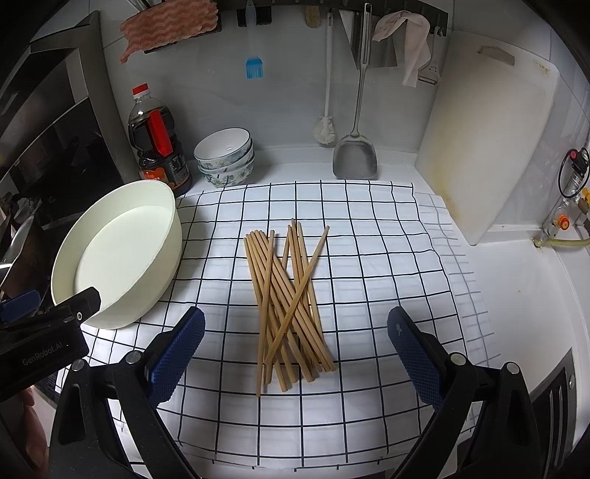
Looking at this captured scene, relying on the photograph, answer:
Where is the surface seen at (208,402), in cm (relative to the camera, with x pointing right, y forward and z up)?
(-10.3, 20.8, -17.8)

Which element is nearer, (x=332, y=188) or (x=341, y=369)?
(x=341, y=369)

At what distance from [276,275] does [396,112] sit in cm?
44.3

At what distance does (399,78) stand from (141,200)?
1.957ft

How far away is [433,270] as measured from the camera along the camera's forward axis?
0.313 meters

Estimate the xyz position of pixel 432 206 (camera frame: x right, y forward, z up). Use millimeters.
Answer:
(275, 394, 90)

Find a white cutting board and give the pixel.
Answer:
[490,140]

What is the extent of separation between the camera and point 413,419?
7.40 inches

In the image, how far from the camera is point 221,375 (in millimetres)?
231

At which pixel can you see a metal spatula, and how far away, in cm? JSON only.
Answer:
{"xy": [356, 147], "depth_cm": 40.3}

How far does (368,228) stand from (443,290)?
16.4 centimetres

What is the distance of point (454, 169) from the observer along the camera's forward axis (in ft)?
1.191

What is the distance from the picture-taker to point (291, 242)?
1.143ft

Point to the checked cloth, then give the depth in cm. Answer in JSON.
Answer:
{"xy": [369, 258], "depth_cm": 33.6}

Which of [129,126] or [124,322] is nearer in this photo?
[124,322]

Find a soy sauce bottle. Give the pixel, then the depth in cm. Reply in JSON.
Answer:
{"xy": [159, 144], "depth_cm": 33.7}

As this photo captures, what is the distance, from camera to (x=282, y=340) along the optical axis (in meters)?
0.253

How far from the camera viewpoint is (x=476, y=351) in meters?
0.229

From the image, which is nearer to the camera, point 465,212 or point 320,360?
point 320,360

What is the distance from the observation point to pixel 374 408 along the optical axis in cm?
20.4

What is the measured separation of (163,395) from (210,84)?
1.640 feet
